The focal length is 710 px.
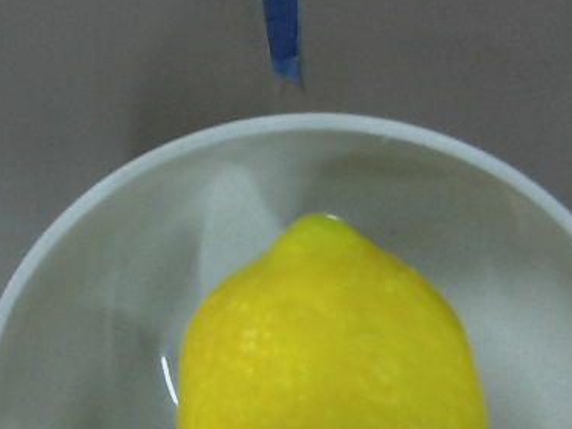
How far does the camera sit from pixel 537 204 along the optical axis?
0.473 feet

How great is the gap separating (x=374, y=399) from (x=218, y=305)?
35 mm

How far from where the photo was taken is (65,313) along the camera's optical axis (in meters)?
0.179

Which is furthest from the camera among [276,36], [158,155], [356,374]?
[276,36]

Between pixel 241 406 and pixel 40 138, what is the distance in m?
0.124

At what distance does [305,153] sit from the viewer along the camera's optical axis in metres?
0.212

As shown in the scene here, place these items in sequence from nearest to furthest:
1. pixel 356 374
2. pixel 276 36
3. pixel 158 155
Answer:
pixel 356 374, pixel 158 155, pixel 276 36

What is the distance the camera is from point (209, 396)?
129 mm

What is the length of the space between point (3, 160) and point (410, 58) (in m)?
0.125

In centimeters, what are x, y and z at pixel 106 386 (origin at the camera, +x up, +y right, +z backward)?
(-4.9, -5.1, -20.3)

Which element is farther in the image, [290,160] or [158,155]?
[290,160]

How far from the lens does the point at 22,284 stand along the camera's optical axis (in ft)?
0.486

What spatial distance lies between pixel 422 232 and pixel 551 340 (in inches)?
1.91

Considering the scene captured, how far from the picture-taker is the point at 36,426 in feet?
0.571

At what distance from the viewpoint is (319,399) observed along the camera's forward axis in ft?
0.406

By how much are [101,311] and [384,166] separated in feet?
0.303

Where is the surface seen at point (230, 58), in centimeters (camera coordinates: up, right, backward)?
(4.5, -1.6, -20.7)

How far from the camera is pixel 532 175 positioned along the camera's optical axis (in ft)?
0.706

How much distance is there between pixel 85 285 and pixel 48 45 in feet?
0.241

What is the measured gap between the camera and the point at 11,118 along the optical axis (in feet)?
0.696

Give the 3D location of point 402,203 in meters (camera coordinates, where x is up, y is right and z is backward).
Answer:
(0.003, 0.035, -0.217)

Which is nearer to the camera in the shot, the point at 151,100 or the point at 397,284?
the point at 397,284

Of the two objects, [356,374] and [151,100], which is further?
[151,100]
